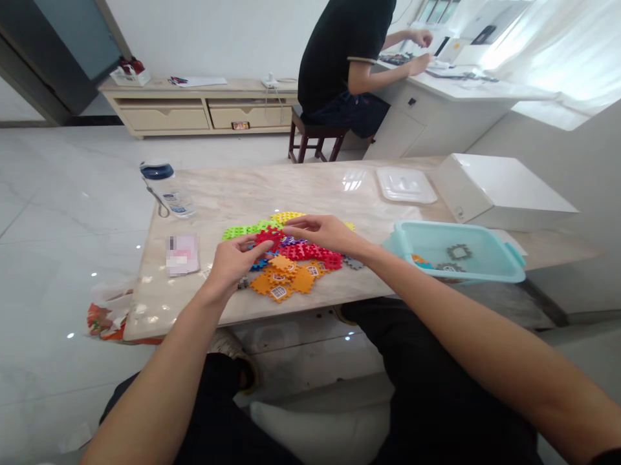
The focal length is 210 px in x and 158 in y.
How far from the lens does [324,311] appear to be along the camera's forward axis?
901mm

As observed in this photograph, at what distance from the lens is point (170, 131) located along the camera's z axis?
4.743 feet

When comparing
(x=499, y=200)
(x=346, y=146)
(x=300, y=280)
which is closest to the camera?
(x=300, y=280)

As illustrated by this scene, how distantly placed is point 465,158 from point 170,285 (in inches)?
41.20

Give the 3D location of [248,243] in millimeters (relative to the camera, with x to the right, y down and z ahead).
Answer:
(-120, 28, 377)

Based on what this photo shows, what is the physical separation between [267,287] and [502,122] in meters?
1.36

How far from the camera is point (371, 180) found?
832 mm

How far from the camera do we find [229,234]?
540 millimetres

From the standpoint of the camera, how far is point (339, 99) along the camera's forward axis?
0.99m

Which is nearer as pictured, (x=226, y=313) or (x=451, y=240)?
(x=226, y=313)

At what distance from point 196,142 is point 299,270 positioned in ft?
5.70

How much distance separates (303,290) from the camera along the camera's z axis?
48.5 cm

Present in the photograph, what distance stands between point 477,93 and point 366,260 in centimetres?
109.4

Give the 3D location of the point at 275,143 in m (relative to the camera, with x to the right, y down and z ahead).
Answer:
(-0.288, -0.969, 1.636)

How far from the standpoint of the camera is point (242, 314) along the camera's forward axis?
429 mm

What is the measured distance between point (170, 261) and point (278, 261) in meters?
0.27

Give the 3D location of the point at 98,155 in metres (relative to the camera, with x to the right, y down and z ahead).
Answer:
(-1.593, -0.773, 1.324)

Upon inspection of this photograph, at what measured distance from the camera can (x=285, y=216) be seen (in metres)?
0.62

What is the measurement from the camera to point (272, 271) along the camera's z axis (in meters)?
0.49

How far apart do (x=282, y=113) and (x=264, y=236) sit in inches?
68.93

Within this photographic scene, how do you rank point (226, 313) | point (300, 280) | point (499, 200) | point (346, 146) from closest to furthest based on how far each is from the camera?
point (226, 313) → point (300, 280) → point (499, 200) → point (346, 146)

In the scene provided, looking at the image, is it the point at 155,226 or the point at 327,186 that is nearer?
the point at 155,226

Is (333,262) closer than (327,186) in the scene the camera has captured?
Yes
